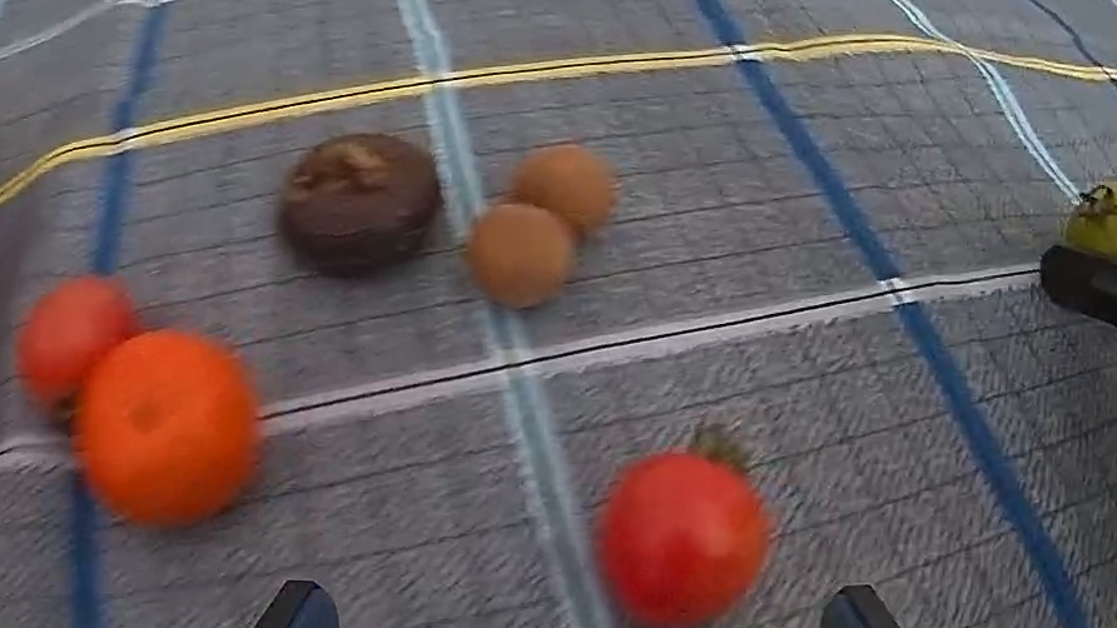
Query: To list the dark brown fruit at [360, 202] after the red tomato at [681, 537] when naming things across the image from one edge to the other, which edge, right or left, do you begin at?
Result: right
Query: Suppose wrapping paper unrolled sideways across the frame reached the red tomato at [681, 537] first and the dark brown fruit at [360, 202] second. Which edge, right or left, did it start at?
Result: right
